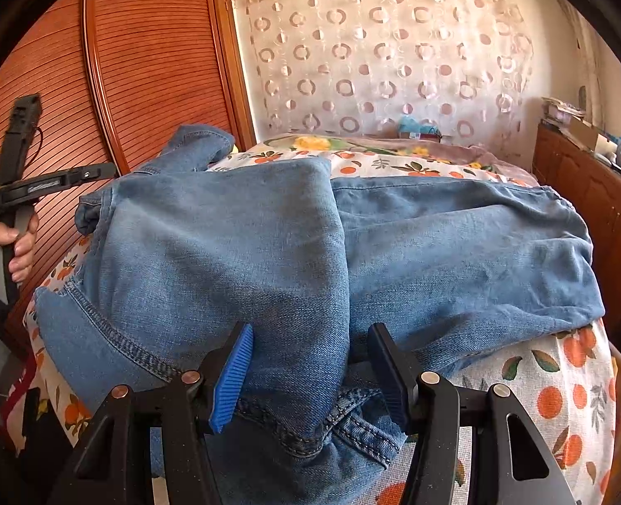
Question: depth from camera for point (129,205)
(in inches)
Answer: 9.9

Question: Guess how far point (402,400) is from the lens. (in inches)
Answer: 2.6

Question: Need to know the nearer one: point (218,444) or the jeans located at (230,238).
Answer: point (218,444)

